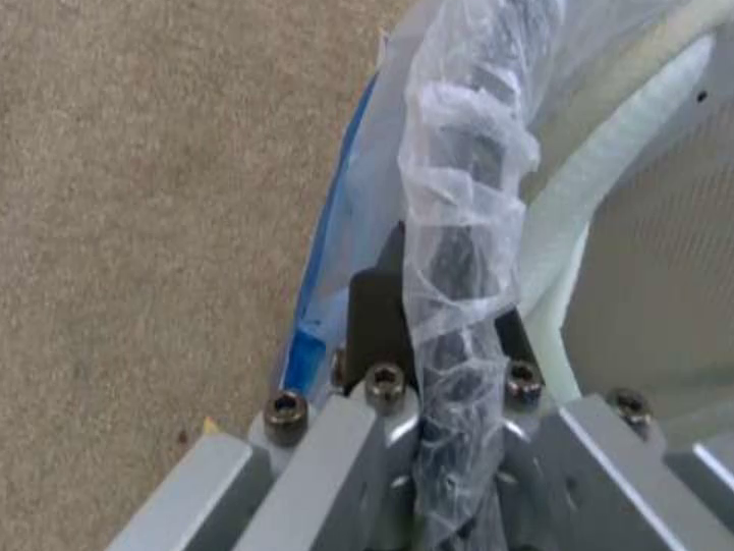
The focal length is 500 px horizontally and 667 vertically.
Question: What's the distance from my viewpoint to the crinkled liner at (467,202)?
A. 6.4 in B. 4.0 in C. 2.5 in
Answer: B.

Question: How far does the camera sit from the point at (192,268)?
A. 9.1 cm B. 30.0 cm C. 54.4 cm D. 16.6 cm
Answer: B.

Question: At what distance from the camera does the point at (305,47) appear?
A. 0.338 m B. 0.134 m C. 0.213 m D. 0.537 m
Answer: A.

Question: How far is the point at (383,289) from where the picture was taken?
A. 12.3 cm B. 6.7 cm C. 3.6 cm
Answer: A.

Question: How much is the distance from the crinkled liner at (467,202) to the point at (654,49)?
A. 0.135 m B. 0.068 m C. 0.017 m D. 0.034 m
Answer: B.

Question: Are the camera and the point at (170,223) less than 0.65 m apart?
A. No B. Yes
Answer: B.

